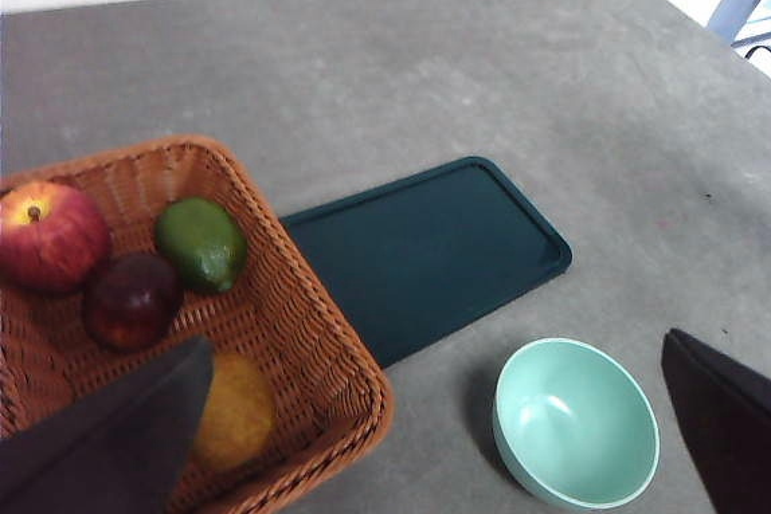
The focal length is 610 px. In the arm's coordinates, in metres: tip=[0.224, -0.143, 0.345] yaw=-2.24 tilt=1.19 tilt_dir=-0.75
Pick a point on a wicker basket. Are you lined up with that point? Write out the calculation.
Wicker basket: at (278, 317)
Going straight down, the gripper lands: below the picture
Offset right in the picture ≈ -0.063 m
Offset up in the picture ≈ 0.202 m
Picture right, in the arm's axes = (cos(yaw), sin(yaw)) = (cos(-2.24), sin(-2.24)) = (-0.620, -0.784)
Picture up, in the arm's axes = (-sin(yaw), cos(yaw)) = (0.784, -0.620)
Move = offset right · picture right + offset up · picture up = -0.063 · (-0.620, -0.784) + 0.202 · (0.784, -0.620) = (0.197, -0.076) m
Goal = tip + move = (0.224, -0.143) + (0.197, -0.076) = (0.421, -0.219) m
Length of the move = √(0.197² + (-0.076)²) = 0.211 m
Lined up (within 0.02 m)? 0.211 ≥ 0.02, so no
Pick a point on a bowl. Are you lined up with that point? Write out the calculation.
Bowl: at (574, 423)
Going straight down, the gripper lands: below the picture
Offset right in the picture ≈ 0.172 m
Offset up in the picture ≈ 0.164 m
Picture right, in the arm's axes = (cos(yaw), sin(yaw)) = (cos(-2.24), sin(-2.24)) = (-0.620, -0.784)
Picture up, in the arm's axes = (-sin(yaw), cos(yaw)) = (0.784, -0.620)
Move = offset right · picture right + offset up · picture up = 0.172 · (-0.620, -0.784) + 0.164 · (0.784, -0.620) = (0.022, -0.237) m
Goal = tip + move = (0.224, -0.143) + (0.022, -0.237) = (0.246, -0.380) m
Length of the move = √(0.022² + (-0.237)²) = 0.238 m
Lined up (within 0.02 m)? 0.238 ≥ 0.02, so no
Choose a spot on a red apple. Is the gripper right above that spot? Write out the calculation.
Red apple: at (55, 236)
Going straight down, the gripper lands: below the picture
Offset right in the picture ≈ -0.205 m
Offset up in the picture ≈ 0.205 m
Picture right, in the arm's axes = (cos(yaw), sin(yaw)) = (cos(-2.24), sin(-2.24)) = (-0.620, -0.784)
Picture up, in the arm's axes = (-sin(yaw), cos(yaw)) = (0.784, -0.620)
Move = offset right · picture right + offset up · picture up = -0.205 · (-0.620, -0.784) + 0.205 · (0.784, -0.620) = (0.288, 0.034) m
Goal = tip + move = (0.224, -0.143) + (0.288, 0.034) = (0.512, -0.109) m
Length of the move = √(0.288² + 0.034²) = 0.290 m
Lined up (within 0.02 m)? 0.290 ≥ 0.02, so no
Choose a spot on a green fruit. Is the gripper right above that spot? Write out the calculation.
Green fruit: at (198, 236)
Going straight down, the gripper lands: below the picture
Offset right in the picture ≈ -0.126 m
Offset up in the picture ≈ 0.234 m
Picture right, in the arm's axes = (cos(yaw), sin(yaw)) = (cos(-2.24), sin(-2.24)) = (-0.620, -0.784)
Picture up, in the arm's axes = (-sin(yaw), cos(yaw)) = (0.784, -0.620)
Move = offset right · picture right + offset up · picture up = -0.126 · (-0.620, -0.784) + 0.234 · (0.784, -0.620) = (0.262, -0.046) m
Goal = tip + move = (0.224, -0.143) + (0.262, -0.046) = (0.486, -0.189) m
Length of the move = √(0.262² + (-0.046)²) = 0.266 m
Lined up (within 0.02 m)? 0.266 ≥ 0.02, so no
